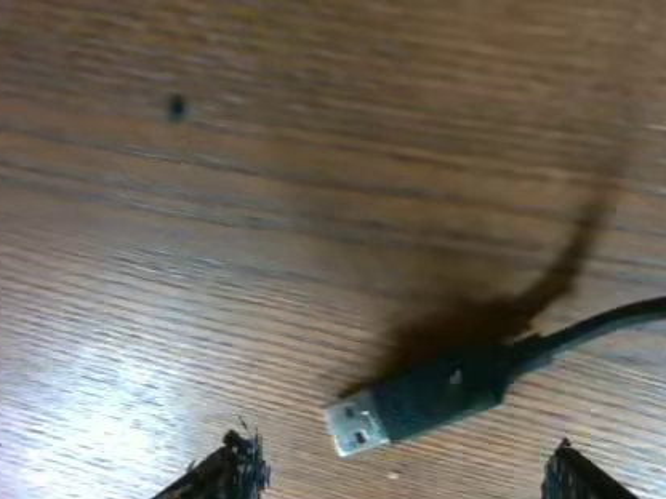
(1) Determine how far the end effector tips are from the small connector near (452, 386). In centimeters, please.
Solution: It measures 2.0 cm.
